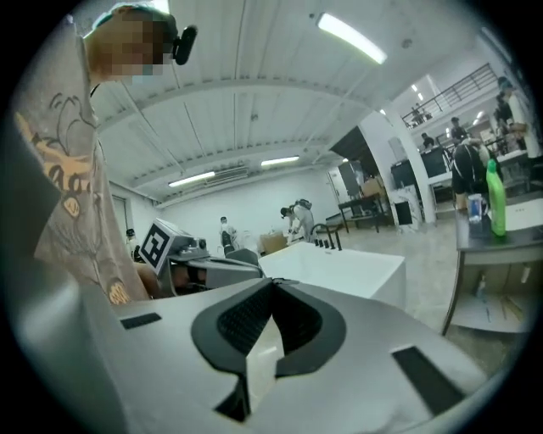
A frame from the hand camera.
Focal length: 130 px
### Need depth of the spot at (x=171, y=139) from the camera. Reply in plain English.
That's 5.9 feet.

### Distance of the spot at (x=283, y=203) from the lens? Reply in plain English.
Roughly 14.9 feet from the viewpoint.

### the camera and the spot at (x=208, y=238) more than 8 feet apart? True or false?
True

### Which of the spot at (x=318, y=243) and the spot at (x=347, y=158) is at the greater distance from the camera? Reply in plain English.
The spot at (x=347, y=158), by depth.

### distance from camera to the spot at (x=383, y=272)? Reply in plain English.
That's 1.8 feet.

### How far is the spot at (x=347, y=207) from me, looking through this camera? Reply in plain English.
Somewhere near 10.1 feet.

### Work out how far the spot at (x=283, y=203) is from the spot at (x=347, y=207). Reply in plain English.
Estimated: 7.1 feet.

